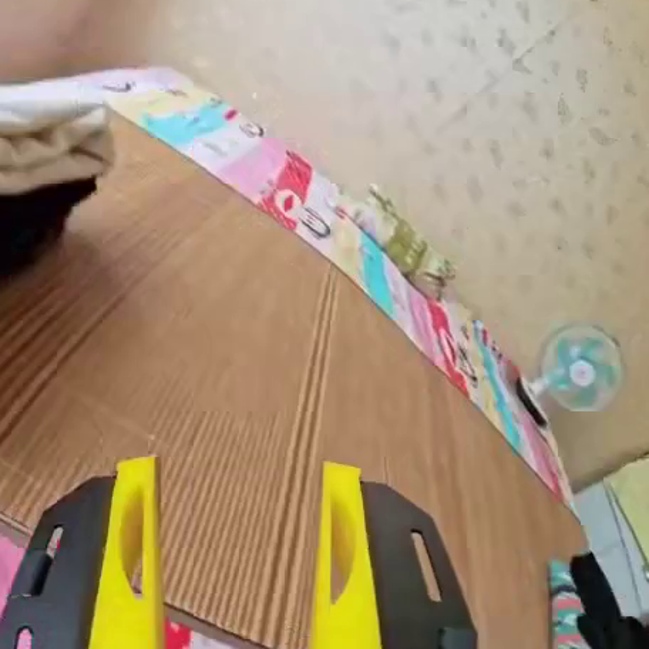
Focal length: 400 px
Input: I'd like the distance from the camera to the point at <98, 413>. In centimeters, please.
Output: approx. 37.7 cm
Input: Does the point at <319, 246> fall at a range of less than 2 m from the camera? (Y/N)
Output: Y
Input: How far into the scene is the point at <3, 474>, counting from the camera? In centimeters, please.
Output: approx. 26.3 cm
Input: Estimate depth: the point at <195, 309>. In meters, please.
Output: approx. 0.606 m
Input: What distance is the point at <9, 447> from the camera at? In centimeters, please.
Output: approx. 28.4 cm
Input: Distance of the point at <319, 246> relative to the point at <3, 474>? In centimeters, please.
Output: approx. 99.0 cm
